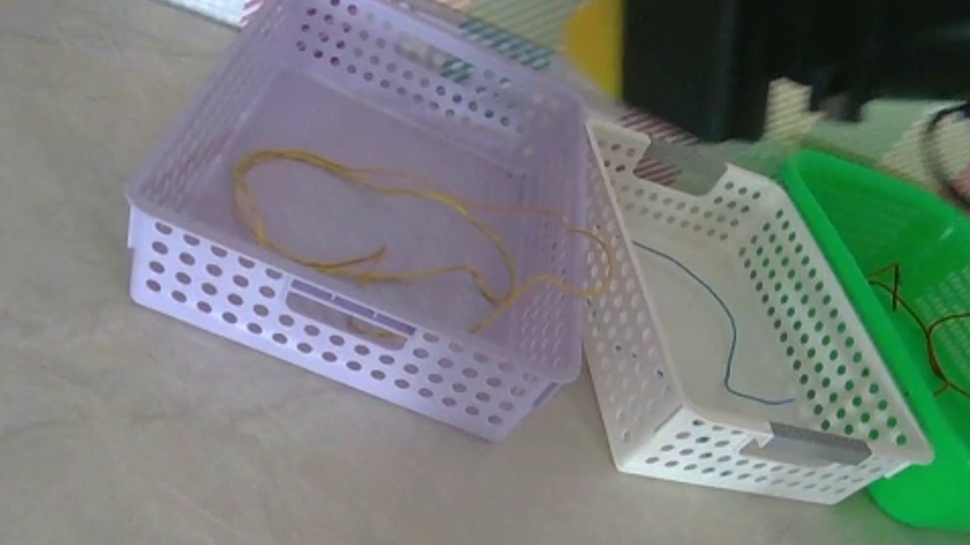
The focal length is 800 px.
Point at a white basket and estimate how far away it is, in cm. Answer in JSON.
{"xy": [661, 444], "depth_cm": 48.8}
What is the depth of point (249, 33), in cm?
52.1
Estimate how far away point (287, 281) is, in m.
0.405
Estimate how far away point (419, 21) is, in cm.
62.8
